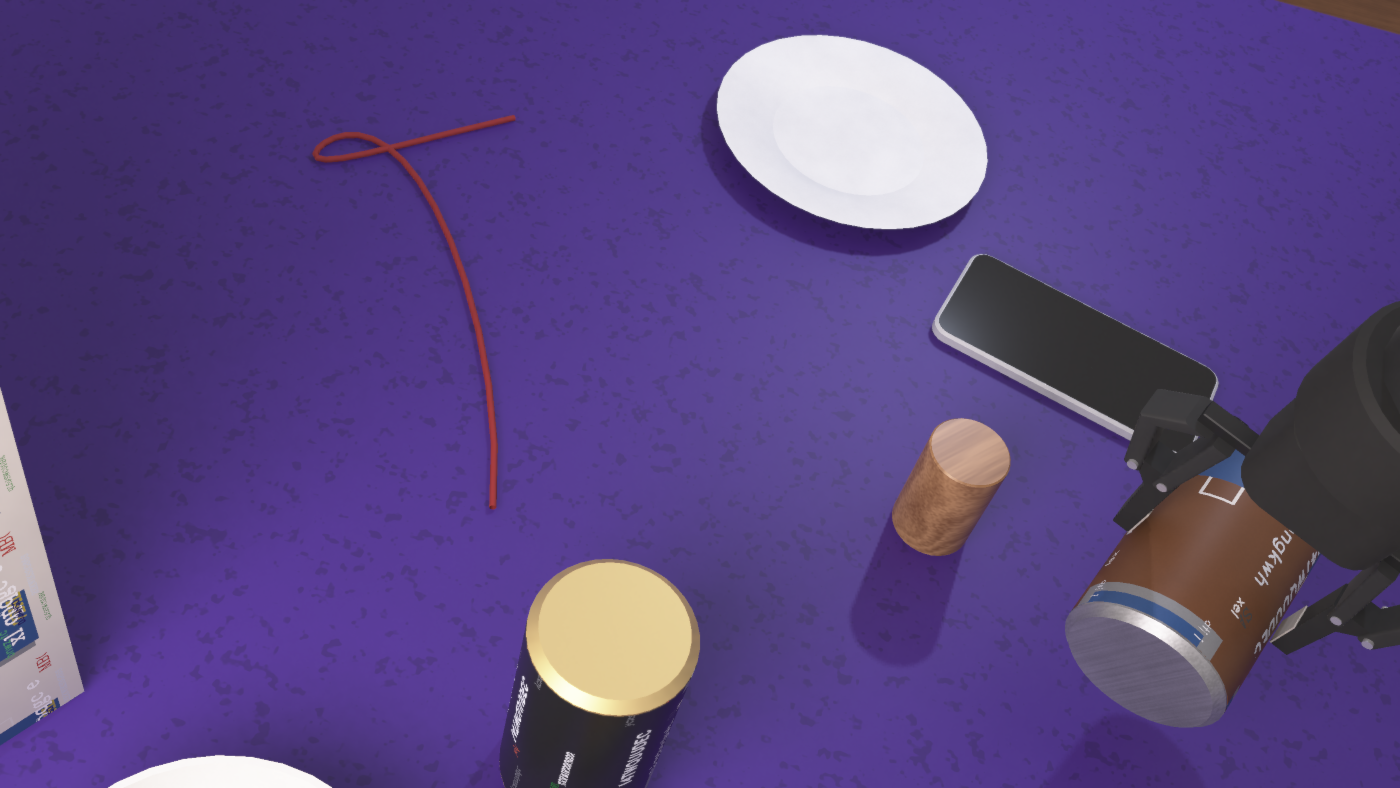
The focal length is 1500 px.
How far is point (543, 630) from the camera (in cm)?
55.6
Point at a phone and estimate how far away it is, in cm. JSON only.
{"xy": [1065, 348], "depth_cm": 85.8}
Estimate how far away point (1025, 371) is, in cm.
84.1
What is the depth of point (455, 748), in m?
0.65
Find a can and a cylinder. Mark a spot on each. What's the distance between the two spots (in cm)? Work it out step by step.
Can: pixel (1188, 601), depth: about 61.7 cm
Cylinder: pixel (950, 486), depth: about 71.7 cm
Difference in the image plane: about 9.1 cm
Depth difference = 71.7 - 61.7 = 10.0 cm
Distance = sqrt(difference in the image plane^2 + depth difference^2) = sqrt(9.1^2 + 10.0^2) = 13.5 cm
